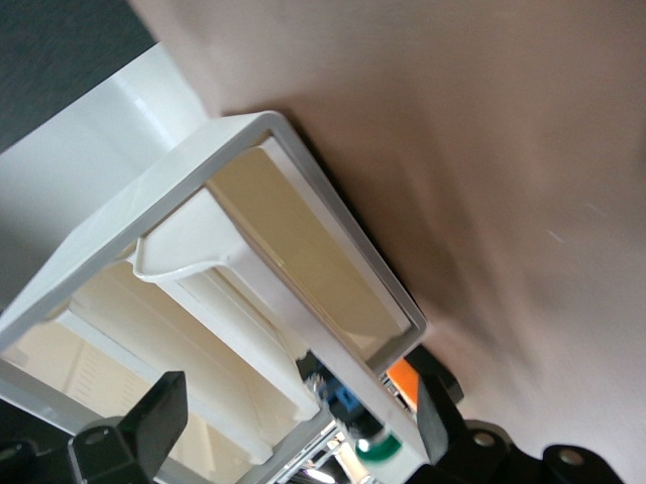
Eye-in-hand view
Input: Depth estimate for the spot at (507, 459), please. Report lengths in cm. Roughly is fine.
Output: 10 cm.
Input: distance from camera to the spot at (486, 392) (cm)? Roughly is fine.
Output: 41 cm.
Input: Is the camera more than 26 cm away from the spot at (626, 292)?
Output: Nope.
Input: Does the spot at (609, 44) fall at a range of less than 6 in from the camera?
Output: Yep.
